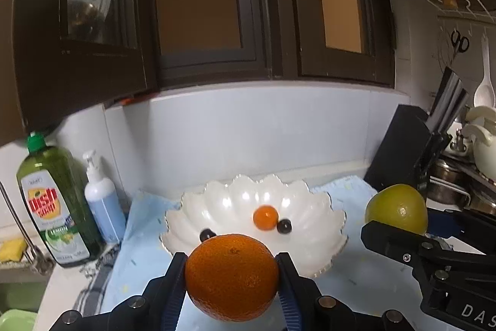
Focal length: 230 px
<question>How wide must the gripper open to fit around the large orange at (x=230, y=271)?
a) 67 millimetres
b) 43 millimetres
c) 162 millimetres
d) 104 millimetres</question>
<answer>b</answer>
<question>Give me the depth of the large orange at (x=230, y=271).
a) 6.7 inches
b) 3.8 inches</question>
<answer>b</answer>
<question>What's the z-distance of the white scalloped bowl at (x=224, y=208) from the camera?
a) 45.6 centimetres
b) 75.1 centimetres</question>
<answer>a</answer>
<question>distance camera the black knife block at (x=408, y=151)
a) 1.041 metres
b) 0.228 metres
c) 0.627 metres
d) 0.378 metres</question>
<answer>d</answer>
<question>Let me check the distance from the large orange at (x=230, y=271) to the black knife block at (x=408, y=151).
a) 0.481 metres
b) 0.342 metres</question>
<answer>a</answer>
